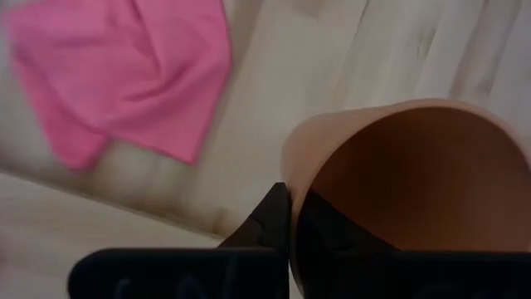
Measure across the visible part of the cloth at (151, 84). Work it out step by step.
Actual size ≈ 20.3 cm
Opposite edges: (22, 84), (224, 84)
Apparent size = 224 - 22 = 202 px
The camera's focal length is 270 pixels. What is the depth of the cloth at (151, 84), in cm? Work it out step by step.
Depth = focal length × actual size / apparent size = 270 × 20.3 / 202 = 27.1 cm
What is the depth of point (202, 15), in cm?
29.5
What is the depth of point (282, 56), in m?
0.313
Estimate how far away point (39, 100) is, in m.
0.272
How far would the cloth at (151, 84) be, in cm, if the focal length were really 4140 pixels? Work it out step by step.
Depth = focal length × actual size / apparent size = 4140 × 20.3 / 202 = 416.0 cm
